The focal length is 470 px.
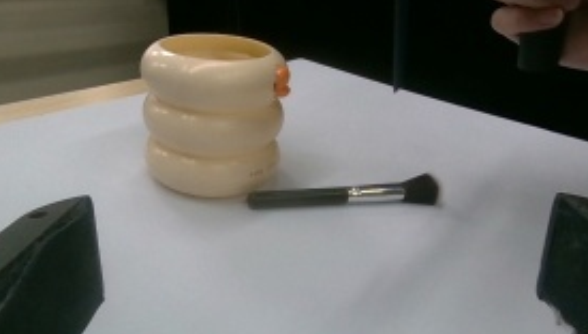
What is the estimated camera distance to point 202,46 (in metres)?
0.359

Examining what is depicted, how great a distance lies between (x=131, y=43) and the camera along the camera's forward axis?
5.761 ft

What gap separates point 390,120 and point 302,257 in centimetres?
27.5

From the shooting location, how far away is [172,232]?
0.957 feet

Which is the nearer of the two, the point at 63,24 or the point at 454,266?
the point at 454,266

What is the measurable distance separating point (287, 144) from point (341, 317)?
0.715ft

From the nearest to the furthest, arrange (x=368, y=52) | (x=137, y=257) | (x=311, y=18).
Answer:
(x=137, y=257) < (x=368, y=52) < (x=311, y=18)

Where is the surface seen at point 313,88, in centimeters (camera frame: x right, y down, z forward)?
(2.3, -9.8, 59.4)

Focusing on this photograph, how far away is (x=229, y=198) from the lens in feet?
1.104

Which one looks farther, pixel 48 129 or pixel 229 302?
pixel 48 129

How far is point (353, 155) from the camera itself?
16.82 inches

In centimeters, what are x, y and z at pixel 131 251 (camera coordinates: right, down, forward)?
(-9.7, 5.0, 27.0)

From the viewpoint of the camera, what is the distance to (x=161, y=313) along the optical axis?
230mm

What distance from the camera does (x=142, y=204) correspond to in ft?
1.037

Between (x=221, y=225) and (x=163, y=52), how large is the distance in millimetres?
120

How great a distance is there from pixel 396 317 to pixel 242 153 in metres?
0.146

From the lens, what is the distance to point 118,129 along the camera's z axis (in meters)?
0.421

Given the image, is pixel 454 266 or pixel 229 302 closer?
pixel 229 302

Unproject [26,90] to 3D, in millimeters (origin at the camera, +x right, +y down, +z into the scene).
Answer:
(-879, -250, 1485)

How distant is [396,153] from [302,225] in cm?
16.6

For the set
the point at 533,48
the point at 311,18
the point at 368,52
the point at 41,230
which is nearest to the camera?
the point at 41,230

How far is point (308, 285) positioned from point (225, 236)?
0.215 ft

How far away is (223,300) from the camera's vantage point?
0.798 feet
